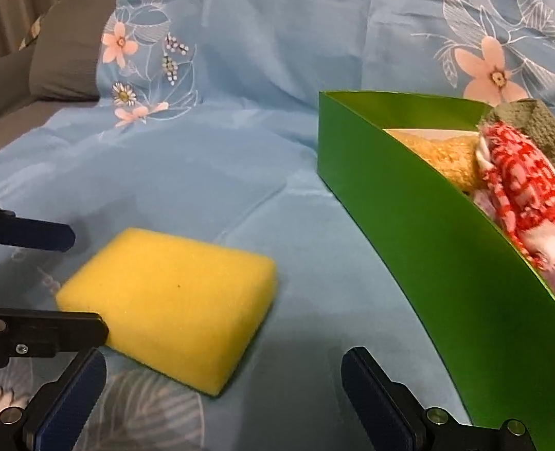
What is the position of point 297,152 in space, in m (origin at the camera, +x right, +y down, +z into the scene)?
(0.022, -0.074, 0.319)

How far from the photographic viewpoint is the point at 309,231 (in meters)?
0.21

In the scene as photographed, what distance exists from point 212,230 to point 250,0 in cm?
36.3

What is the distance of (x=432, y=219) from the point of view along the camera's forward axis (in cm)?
13.5

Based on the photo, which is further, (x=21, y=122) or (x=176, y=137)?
(x=21, y=122)

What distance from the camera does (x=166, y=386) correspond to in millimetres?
118

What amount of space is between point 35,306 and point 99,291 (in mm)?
75

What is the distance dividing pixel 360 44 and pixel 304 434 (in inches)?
14.68

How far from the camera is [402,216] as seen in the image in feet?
0.53

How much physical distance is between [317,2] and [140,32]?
343mm

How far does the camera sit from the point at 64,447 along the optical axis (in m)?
0.06

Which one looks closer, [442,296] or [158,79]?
[442,296]

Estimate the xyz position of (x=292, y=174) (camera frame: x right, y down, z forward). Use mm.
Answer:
(14, -46, 280)

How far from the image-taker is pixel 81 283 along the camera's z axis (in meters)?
0.13

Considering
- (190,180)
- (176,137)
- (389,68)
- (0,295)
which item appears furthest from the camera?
(176,137)

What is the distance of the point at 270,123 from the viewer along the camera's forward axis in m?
0.37

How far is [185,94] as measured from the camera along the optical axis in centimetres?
49.7

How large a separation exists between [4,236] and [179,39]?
45.2 cm

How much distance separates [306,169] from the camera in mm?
286

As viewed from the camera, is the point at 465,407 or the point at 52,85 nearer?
the point at 465,407

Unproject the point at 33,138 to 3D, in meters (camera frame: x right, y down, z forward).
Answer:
(-0.399, -0.164, 0.404)

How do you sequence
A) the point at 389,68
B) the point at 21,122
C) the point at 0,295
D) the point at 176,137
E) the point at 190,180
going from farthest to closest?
the point at 21,122
the point at 176,137
the point at 389,68
the point at 190,180
the point at 0,295

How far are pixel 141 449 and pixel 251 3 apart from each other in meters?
0.49
